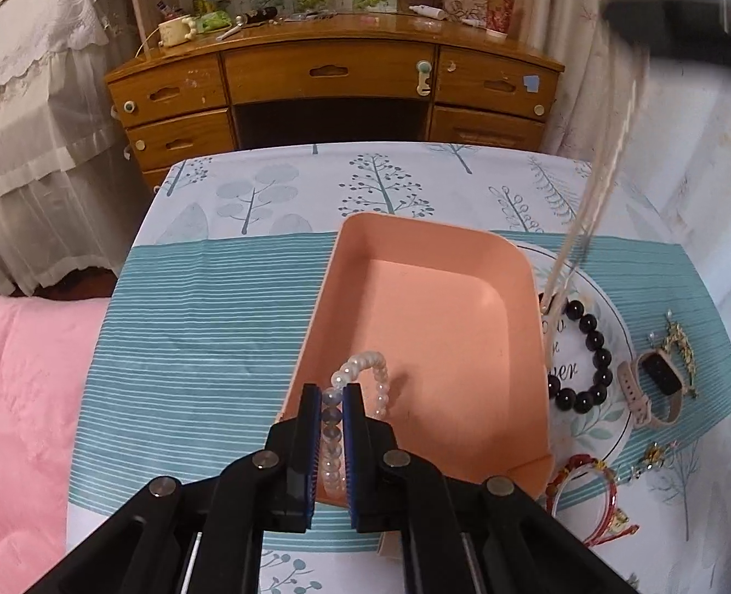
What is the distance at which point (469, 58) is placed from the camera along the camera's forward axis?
0.618 metres

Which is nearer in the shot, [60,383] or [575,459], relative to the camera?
[575,459]

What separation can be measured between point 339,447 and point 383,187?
25.0 centimetres

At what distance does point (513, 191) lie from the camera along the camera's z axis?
324 millimetres

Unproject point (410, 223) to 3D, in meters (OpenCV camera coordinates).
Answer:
(0.031, -0.049, 0.222)

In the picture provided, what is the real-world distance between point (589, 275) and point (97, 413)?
414 millimetres

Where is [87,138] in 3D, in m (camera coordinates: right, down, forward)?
(-0.768, -0.460, 0.627)

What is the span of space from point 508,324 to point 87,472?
1.008 feet

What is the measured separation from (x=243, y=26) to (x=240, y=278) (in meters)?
0.903

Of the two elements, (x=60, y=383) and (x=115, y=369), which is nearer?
(x=115, y=369)

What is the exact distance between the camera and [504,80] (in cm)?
65.5

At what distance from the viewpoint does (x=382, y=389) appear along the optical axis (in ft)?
0.582

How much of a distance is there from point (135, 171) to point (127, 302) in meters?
0.933

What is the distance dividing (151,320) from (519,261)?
265mm

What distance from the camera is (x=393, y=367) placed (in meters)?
0.204

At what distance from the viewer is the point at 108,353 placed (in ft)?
0.643

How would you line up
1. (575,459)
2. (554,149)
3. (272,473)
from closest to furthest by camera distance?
(272,473) < (575,459) < (554,149)

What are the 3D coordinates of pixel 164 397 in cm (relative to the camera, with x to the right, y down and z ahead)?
(-12.9, 6.5, 18.3)

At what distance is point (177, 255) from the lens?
0.254 m

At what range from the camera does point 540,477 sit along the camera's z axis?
12.5 centimetres

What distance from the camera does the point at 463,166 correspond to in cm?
34.4

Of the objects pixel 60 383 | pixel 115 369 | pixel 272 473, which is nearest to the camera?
pixel 272 473

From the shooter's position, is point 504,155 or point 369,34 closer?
point 504,155
